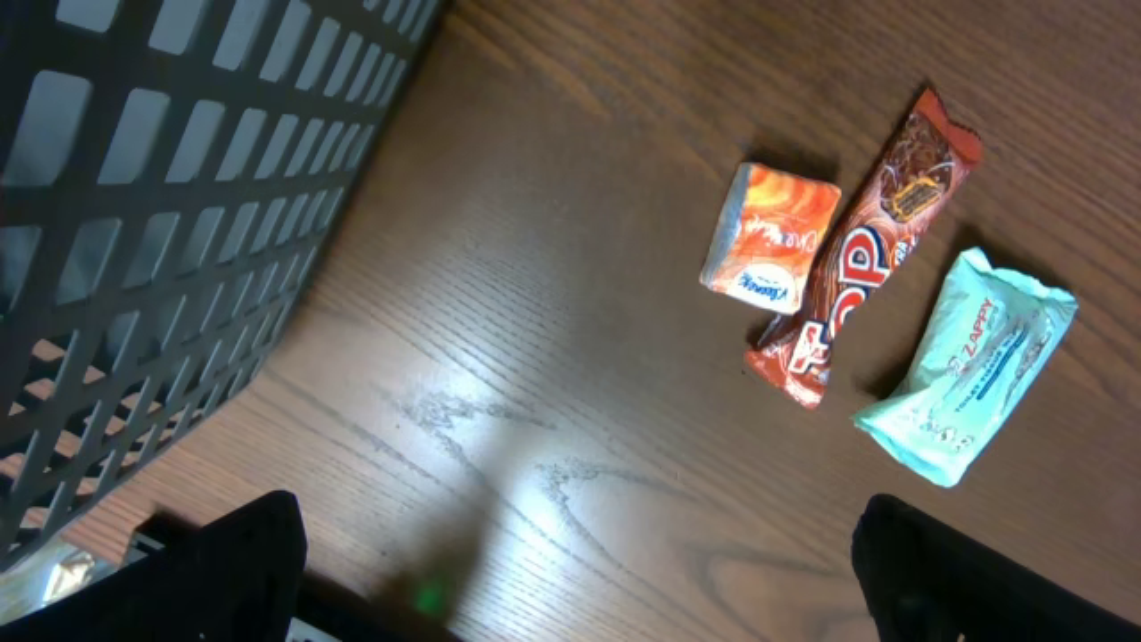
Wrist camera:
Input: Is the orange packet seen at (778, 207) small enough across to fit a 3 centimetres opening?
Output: No.
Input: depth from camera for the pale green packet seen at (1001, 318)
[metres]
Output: 0.308 metres.
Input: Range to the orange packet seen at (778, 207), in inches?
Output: 12.1 inches.
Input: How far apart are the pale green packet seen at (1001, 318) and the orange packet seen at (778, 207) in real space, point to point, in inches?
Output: 5.3 inches.
